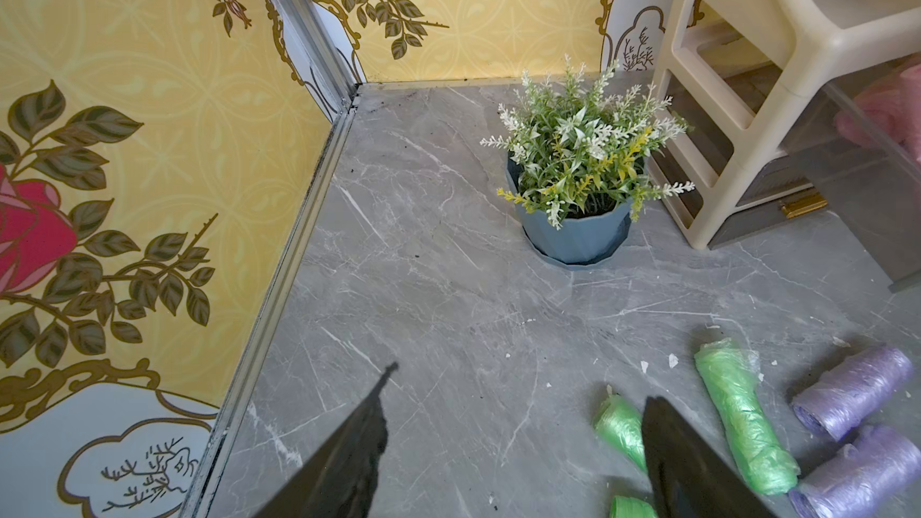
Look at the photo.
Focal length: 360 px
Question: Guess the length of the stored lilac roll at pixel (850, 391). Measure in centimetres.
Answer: 10.2cm

